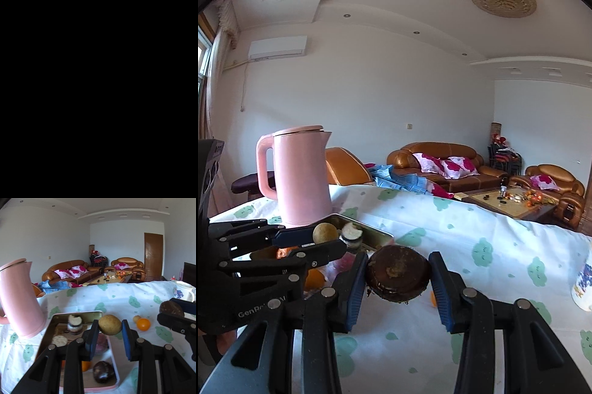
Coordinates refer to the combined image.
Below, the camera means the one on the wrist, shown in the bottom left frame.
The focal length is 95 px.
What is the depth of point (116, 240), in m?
3.75
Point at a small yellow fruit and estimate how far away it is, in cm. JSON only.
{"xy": [137, 318], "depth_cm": 26.8}
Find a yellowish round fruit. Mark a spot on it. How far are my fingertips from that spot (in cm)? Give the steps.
Where the fingertips would meet: pixel (110, 323), depth ≈ 13.1 cm
Yellowish round fruit: pixel (110, 324), depth ≈ 10.5 cm
Forward = object depth − fingertip depth = 10.5 − 13.1 = -2.6 cm
Right of the fingertips ≈ 0.0 cm
Down from the fingertips ≈ -0.5 cm
Total distance = √(forward² + right² + down²) = √((-2.6)² + 0.0² + (-0.5)²) = 2.6 cm
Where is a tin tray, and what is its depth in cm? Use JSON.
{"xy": [78, 315], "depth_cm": 25.5}
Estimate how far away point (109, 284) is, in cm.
40.6
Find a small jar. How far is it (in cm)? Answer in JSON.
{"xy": [75, 324], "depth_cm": 22.0}
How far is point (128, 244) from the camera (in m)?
3.69
